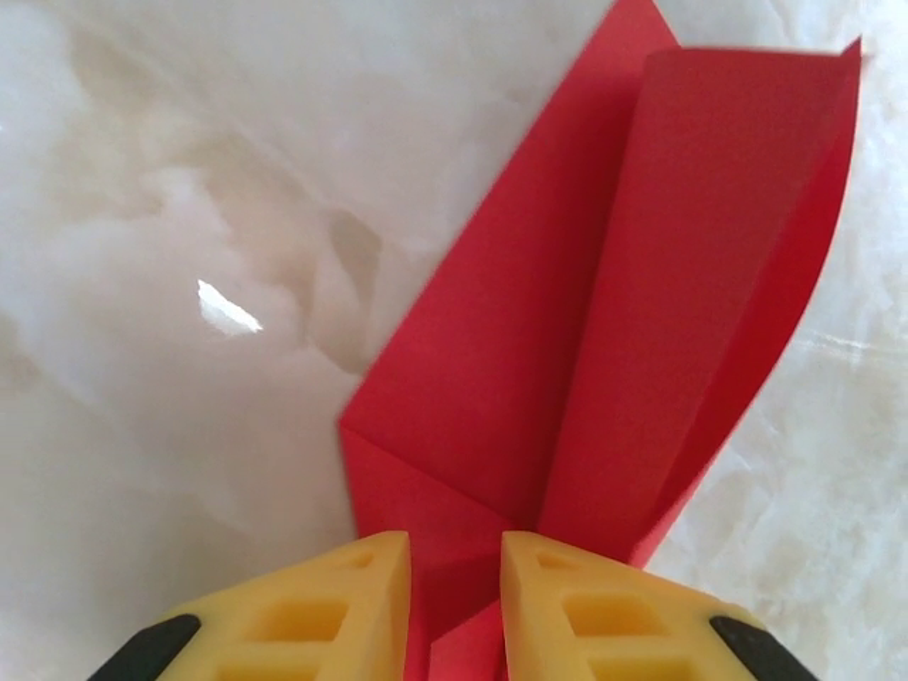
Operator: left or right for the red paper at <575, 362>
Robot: Right
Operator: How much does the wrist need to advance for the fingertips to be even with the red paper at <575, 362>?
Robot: 2.7 cm
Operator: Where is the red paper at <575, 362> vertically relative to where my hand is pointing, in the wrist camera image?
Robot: Up: 2.3 cm
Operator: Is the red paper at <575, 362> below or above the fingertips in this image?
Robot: Above
